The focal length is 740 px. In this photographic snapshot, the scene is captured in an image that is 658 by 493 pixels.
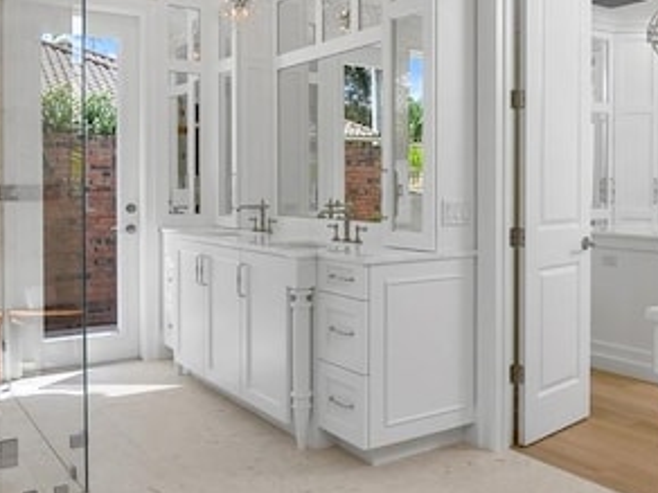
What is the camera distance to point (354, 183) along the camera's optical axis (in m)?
3.97

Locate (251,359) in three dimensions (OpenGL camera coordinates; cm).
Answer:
(-37, -55, -378)

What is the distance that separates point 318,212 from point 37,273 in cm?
151

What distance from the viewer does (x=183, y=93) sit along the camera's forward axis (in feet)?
16.7

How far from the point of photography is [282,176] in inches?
185

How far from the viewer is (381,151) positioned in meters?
3.65

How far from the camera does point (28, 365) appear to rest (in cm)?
356

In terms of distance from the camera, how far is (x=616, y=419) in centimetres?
368

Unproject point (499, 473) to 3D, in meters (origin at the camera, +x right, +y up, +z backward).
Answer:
(0.71, -0.93, -3.07)

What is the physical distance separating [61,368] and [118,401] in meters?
0.93

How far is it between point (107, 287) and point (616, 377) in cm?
330

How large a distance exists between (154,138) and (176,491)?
2692mm

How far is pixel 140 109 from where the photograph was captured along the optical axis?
5.01 meters

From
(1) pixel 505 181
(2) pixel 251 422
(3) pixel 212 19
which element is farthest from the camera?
(3) pixel 212 19

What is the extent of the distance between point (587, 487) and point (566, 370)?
2.46 ft

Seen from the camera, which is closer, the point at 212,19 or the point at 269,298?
the point at 269,298

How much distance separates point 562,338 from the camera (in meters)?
3.51

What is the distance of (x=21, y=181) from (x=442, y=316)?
7.05 ft

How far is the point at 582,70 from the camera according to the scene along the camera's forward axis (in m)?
3.52

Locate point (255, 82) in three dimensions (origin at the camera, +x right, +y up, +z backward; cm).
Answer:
(-46, 108, -479)

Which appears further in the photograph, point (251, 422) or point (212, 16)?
point (212, 16)

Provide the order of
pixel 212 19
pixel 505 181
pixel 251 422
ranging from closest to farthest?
pixel 505 181, pixel 251 422, pixel 212 19

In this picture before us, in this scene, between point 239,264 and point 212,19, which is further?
point 212,19
